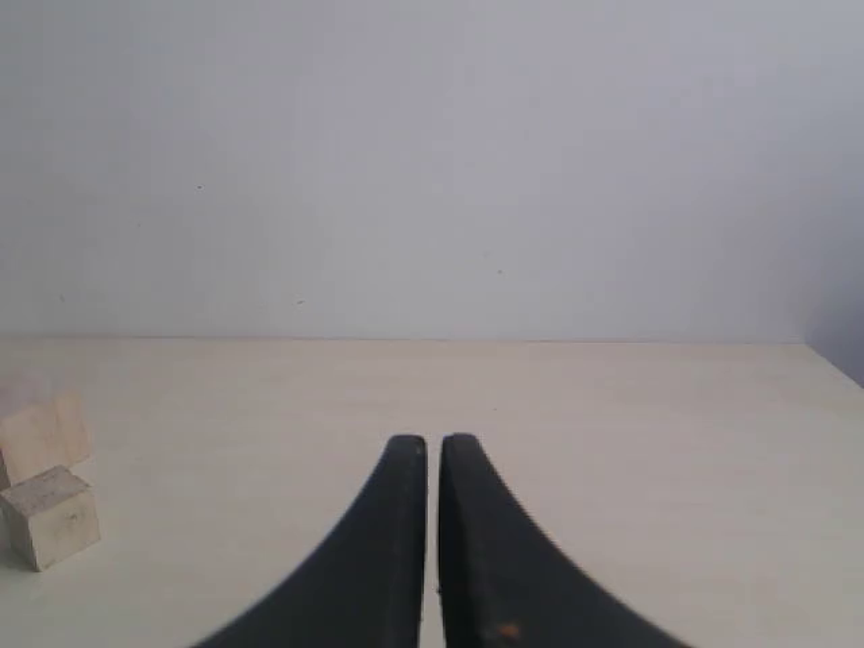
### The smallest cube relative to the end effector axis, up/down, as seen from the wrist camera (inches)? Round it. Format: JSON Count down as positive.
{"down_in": 7}

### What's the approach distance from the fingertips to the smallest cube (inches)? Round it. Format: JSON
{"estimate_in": 9}

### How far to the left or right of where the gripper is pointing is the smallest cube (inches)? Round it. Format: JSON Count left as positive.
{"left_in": 9}

